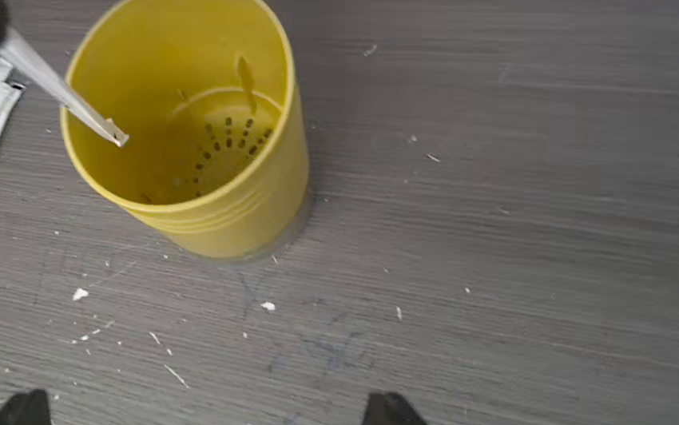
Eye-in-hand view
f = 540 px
**Say which is nearer to the lens: the yellow cup located at column 211, row 201 or the surface at column 113, row 301. Return JSON.**
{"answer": "yellow cup located at column 211, row 201"}

**Please compare the table located at column 554, row 2 and the surface at column 290, row 400 and say which is nearer to the camera. Return JSON.**
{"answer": "surface at column 290, row 400"}

**Work out how far the surface at column 256, row 379 is from the camera's viewpoint. Measure in cm. Return JSON.**
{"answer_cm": 35.7}

**What's the camera's distance to the surface at column 594, row 176 in cm? Return JSON.**
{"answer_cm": 38.0}

**Could you estimate how far the surface at column 335, row 340 is from the camera in cm? Return JSON.**
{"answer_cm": 36.1}

**How far back from the lens is the surface at column 365, row 26 in cm? Return JSON.**
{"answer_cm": 41.2}

**For this image, determine the depth of the surface at column 527, row 333. Measure in cm. Return JSON.**
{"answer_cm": 36.0}

